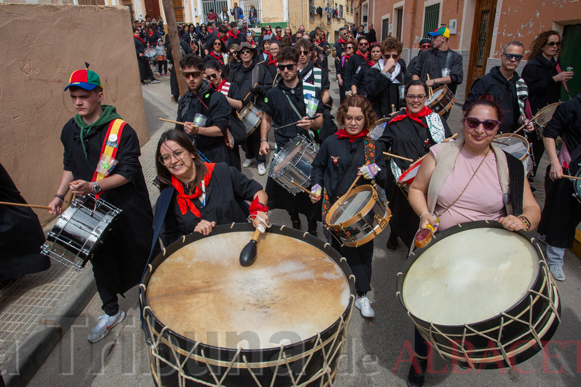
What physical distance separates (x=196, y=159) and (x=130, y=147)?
27.5 inches

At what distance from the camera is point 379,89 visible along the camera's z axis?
21.3 feet

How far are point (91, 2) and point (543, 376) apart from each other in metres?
42.5

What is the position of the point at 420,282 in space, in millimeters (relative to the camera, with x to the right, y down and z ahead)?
(729, 501, 2058)

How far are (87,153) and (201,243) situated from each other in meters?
1.50

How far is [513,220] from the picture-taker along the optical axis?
2.03 m

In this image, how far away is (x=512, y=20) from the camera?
835 centimetres

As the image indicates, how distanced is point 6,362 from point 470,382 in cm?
342

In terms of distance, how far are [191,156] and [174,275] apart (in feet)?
3.22

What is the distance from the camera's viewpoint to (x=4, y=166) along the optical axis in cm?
464

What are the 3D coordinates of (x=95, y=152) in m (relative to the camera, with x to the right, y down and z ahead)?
(-1.54, -0.33, 2.98)

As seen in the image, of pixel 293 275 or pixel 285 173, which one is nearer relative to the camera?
pixel 293 275

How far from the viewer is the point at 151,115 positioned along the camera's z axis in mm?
10361

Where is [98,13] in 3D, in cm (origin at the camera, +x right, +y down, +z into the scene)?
(-318, -299, 625)

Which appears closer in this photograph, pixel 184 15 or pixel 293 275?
pixel 293 275

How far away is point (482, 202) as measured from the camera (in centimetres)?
233

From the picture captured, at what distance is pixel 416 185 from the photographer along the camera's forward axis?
268 centimetres

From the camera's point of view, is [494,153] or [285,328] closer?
[285,328]

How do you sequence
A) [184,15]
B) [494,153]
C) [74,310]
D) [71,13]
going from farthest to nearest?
[184,15], [71,13], [74,310], [494,153]

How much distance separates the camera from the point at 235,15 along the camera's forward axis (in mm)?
26541

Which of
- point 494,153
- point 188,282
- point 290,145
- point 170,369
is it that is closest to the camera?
point 170,369

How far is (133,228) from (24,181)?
8.86 ft

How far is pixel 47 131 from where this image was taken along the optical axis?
5147 millimetres
